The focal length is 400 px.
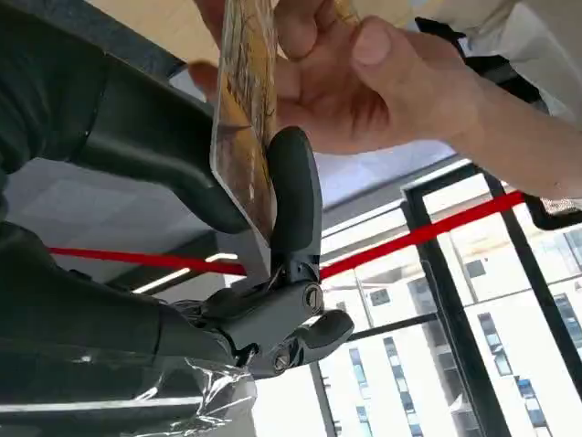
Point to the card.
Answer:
(246, 119)

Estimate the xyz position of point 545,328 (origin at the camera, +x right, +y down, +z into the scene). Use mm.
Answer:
(1862, 806, 2891)

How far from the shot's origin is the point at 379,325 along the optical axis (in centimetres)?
338.5

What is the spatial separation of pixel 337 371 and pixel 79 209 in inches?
94.08

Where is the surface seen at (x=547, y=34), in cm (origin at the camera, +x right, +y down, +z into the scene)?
(46.4, -33.3, 71.8)

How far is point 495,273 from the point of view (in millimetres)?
3098

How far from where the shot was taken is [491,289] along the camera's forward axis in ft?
10.12

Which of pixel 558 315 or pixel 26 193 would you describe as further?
pixel 558 315

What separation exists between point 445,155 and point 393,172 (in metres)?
0.43

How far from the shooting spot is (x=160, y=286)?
3186mm

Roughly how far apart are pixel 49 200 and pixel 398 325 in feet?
8.86

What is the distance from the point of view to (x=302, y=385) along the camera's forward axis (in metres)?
3.16

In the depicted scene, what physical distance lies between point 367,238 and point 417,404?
1440 mm

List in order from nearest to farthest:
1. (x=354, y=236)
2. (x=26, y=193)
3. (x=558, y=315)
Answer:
(x=26, y=193) < (x=558, y=315) < (x=354, y=236)

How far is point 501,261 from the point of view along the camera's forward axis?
10.173 feet

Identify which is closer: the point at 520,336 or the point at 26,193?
the point at 26,193

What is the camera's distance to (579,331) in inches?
111.03

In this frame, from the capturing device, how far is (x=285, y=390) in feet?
10.26
